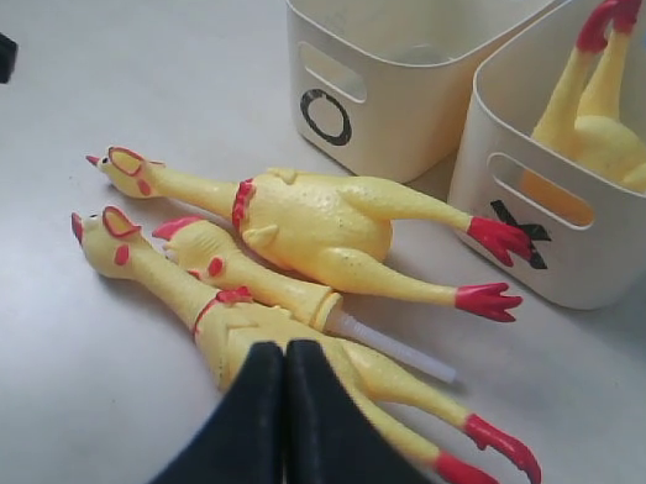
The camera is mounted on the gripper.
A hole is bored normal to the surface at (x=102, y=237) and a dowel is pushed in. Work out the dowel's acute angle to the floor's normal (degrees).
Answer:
41°
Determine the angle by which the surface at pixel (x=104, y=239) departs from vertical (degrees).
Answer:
50°
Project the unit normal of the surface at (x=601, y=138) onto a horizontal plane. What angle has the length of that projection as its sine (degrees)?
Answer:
17°
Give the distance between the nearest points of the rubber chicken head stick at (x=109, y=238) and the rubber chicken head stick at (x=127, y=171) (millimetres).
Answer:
47 mm
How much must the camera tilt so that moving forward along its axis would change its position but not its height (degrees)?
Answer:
52°
